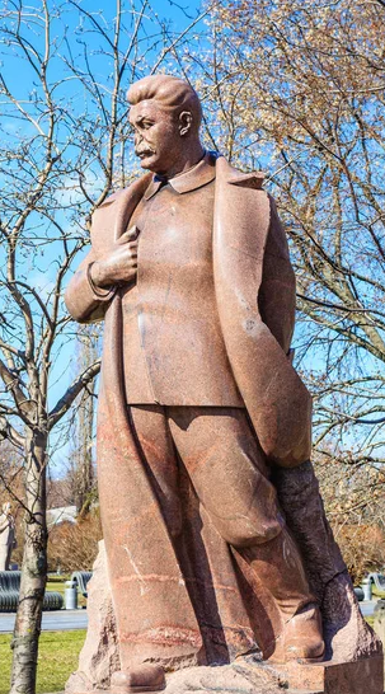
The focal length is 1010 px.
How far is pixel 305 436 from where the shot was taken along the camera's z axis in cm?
409

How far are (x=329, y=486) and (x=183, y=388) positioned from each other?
333 inches

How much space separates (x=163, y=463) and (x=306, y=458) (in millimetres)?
609

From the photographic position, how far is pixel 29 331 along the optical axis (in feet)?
28.7

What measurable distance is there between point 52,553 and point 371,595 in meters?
8.84

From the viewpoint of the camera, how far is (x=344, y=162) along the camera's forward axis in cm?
1138

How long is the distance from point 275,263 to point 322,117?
7.97 m

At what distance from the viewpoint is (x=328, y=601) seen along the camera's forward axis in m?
4.16

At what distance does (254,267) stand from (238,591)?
129 cm

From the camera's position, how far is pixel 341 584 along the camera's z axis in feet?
13.7

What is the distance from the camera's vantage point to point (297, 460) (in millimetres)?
4119

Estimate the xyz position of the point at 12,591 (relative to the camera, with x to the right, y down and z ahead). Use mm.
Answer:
(-3734, 5061, 20833)

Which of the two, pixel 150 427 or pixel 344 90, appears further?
pixel 344 90

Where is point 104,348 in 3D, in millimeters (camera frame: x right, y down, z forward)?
(-362, 8, 4165)

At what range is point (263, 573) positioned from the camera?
397 cm

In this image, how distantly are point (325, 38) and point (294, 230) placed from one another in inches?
90.4

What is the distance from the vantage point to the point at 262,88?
1206cm

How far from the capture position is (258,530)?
3.90 m

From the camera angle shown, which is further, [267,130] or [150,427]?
[267,130]

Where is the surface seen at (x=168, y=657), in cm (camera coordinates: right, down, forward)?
(-9, 117, 380)
